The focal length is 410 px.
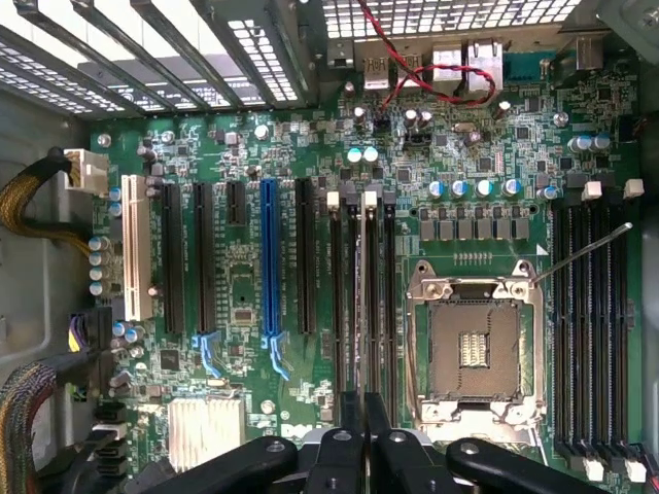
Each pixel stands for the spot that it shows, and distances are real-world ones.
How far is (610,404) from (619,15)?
0.645 ft

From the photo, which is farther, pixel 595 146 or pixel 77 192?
pixel 77 192

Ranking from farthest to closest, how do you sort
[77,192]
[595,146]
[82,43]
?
1. [77,192]
2. [595,146]
3. [82,43]

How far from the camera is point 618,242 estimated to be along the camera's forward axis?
0.723ft

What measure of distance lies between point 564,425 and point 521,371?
0.124 ft

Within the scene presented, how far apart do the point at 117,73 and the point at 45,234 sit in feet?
0.33

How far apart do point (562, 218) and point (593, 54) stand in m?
0.08

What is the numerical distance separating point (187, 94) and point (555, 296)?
0.23m

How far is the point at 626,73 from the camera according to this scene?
0.22 metres

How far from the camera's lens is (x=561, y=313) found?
0.22 metres

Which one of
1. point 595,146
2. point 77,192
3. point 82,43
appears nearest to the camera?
point 82,43

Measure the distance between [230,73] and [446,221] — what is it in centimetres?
13.8

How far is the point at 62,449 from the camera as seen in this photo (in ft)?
0.78

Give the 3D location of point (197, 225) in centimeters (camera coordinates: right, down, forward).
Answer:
(-7.7, -1.5, 23.8)

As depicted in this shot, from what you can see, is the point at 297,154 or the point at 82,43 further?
the point at 297,154

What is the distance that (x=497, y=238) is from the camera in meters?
0.23

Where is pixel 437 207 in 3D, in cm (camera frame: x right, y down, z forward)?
(6.2, -2.6, 23.3)

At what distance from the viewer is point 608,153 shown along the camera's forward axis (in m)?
0.22

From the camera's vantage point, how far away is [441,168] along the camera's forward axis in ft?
0.76

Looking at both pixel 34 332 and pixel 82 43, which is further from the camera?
pixel 34 332

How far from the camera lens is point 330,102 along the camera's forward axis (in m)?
0.24

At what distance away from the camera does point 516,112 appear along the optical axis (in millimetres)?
228

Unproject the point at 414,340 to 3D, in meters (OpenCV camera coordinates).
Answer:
(0.050, 0.051, 0.235)
